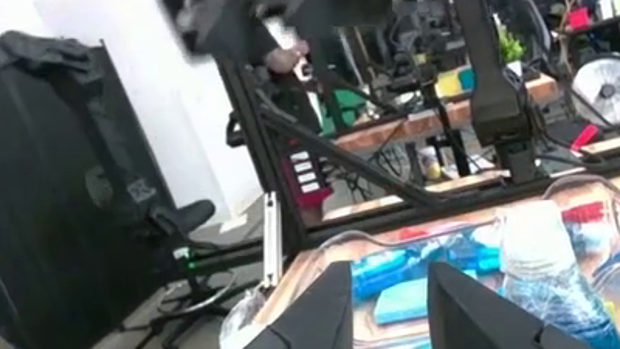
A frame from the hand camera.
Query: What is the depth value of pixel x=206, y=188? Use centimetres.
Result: It's roughly 395.2 centimetres from the lens.
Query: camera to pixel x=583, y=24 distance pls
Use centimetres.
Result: 358.9 centimetres.
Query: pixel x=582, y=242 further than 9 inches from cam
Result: yes
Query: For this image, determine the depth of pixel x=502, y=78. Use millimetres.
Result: Roughly 649 millimetres from the viewpoint.
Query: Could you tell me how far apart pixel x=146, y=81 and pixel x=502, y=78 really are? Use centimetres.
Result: Estimated: 355.6 centimetres.
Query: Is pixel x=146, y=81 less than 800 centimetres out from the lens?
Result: yes
